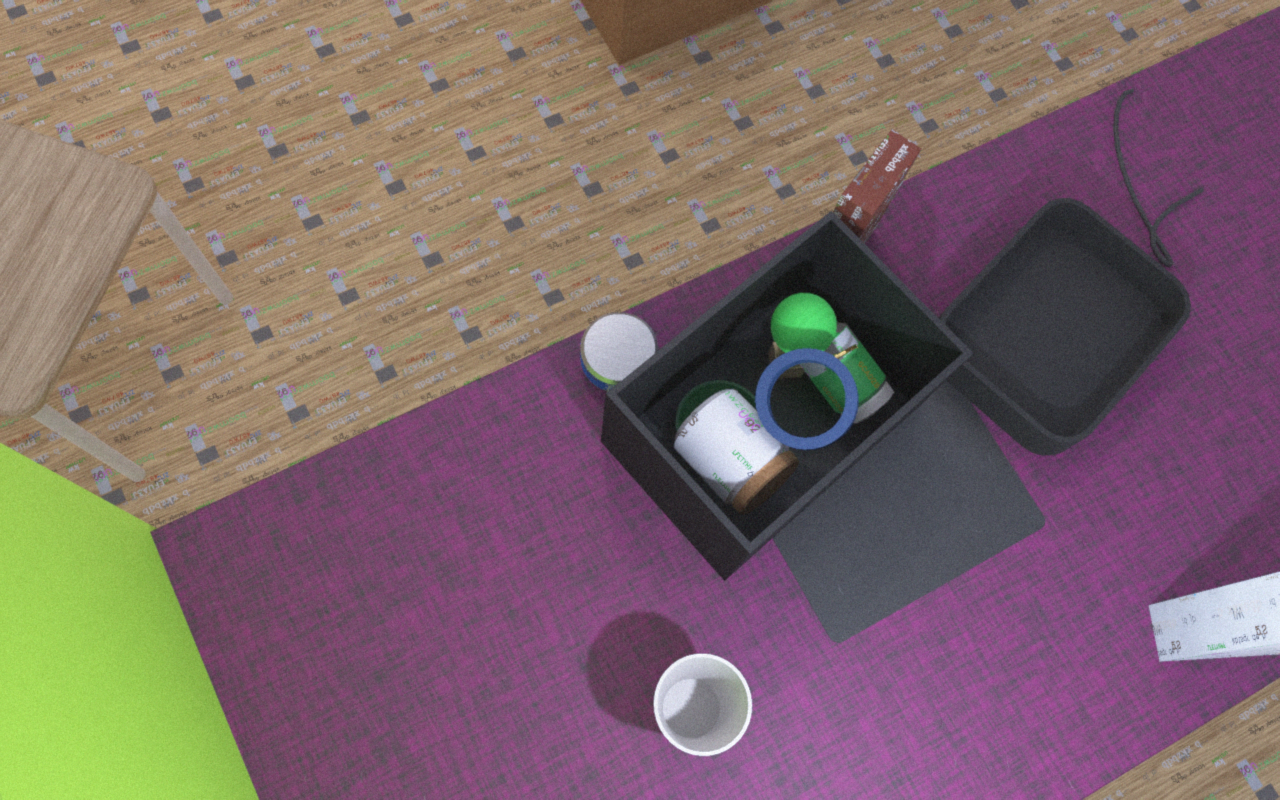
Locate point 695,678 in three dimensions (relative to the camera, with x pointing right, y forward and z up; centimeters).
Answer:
(5.6, 112.7, -28.3)

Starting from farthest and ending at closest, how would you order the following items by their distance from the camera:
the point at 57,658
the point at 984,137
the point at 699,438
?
1. the point at 984,137
2. the point at 699,438
3. the point at 57,658

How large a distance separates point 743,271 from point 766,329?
0.076 meters

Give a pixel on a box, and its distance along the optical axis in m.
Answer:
[876, 185], 1.110 m

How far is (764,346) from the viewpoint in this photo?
1247 mm

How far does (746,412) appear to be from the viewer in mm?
1109

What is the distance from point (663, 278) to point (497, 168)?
421 millimetres

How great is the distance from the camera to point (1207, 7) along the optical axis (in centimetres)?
255.3

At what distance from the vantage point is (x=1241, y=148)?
4.499 ft

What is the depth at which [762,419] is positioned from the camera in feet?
3.553

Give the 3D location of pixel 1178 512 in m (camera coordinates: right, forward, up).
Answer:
(0.594, 1.223, -0.124)

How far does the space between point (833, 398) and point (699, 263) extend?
1139 mm

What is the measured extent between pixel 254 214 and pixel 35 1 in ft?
2.313

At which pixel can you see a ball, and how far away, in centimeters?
(803, 323), 110.5 centimeters

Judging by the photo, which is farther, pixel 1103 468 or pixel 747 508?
pixel 1103 468

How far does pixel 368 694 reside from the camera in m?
1.112

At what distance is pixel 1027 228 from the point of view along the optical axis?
1.255 meters

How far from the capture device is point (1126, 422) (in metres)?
1.251
